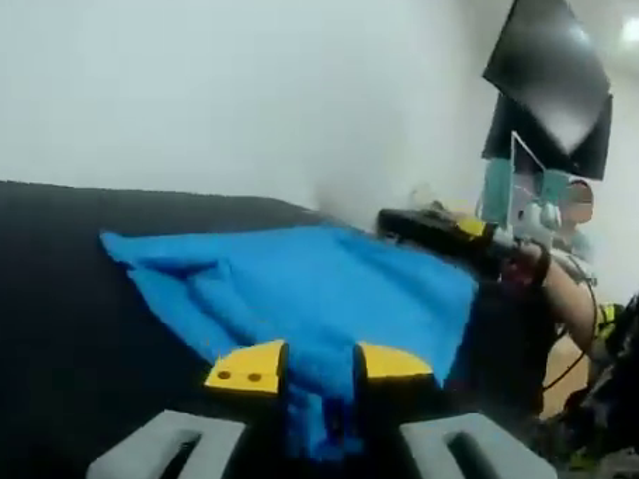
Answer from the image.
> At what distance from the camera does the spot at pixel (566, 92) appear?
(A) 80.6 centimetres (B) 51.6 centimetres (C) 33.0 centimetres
(B)
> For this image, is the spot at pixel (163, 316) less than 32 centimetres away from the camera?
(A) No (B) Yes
(B)
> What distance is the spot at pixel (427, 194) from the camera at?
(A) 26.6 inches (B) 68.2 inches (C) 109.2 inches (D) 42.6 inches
(B)
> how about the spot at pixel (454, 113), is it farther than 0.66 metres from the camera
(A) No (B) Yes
(B)
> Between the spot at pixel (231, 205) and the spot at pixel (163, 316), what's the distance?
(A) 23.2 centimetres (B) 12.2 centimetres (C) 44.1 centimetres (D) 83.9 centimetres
(C)
